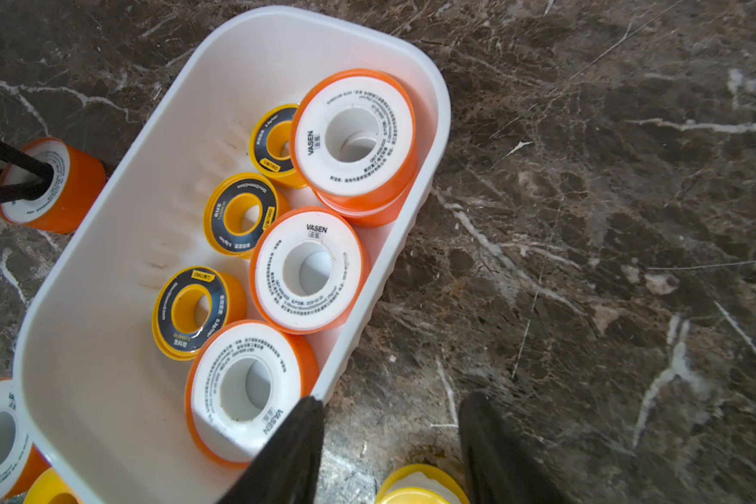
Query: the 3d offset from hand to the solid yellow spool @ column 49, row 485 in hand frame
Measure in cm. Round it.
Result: left: 20cm / down: 11cm / forward: 3cm
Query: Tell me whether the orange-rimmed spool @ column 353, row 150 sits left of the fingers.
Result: yes
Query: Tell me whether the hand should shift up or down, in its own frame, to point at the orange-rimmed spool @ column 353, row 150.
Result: up
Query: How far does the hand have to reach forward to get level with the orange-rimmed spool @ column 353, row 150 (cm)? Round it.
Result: 12cm
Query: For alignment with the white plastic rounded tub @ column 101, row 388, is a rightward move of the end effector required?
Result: no
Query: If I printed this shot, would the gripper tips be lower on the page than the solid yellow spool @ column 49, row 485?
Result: no
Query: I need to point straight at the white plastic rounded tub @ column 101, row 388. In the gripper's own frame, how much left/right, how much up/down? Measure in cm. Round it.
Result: left: 17cm / down: 6cm
